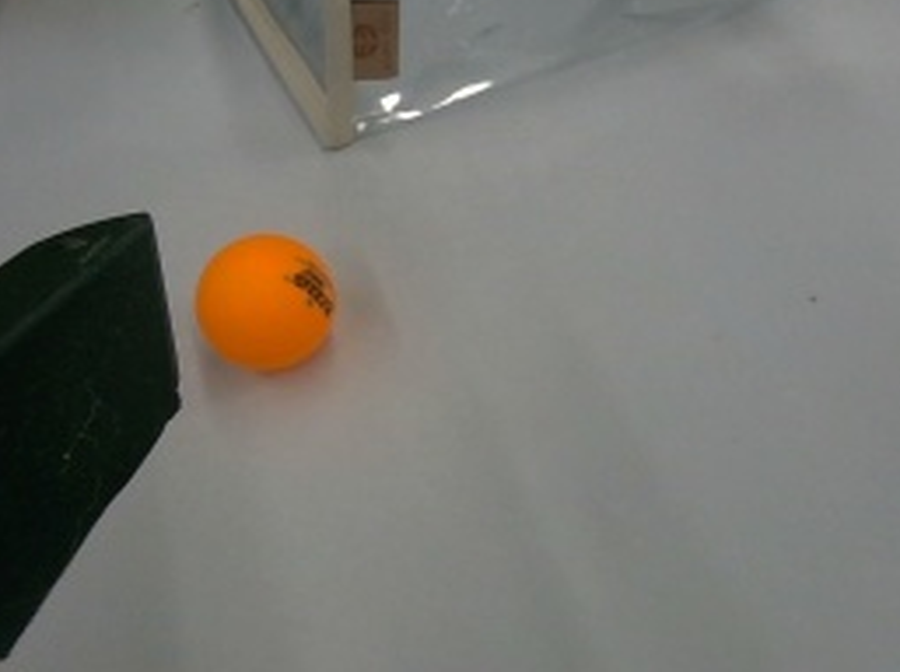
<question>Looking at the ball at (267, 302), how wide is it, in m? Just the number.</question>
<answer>0.038</answer>
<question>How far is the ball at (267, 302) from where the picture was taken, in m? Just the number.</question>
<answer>0.210</answer>
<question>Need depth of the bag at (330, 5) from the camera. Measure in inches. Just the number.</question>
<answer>10.1</answer>
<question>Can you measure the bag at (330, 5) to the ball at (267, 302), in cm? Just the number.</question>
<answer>10.7</answer>
